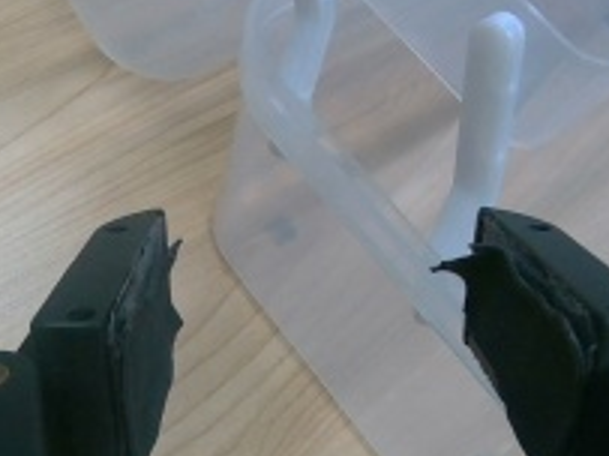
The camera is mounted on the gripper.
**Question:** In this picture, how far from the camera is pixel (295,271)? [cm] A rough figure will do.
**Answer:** Depth: 23 cm.

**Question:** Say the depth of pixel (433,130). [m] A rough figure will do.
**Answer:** Its depth is about 0.31 m.

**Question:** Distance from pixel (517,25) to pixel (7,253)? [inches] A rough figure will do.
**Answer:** Estimated: 7 in.

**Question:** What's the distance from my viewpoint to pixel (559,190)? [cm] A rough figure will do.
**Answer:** It's roughly 31 cm from the lens.

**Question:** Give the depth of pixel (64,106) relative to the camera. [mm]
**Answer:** Pixel (64,106) sits about 266 mm away.

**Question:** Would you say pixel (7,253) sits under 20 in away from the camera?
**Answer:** Yes.

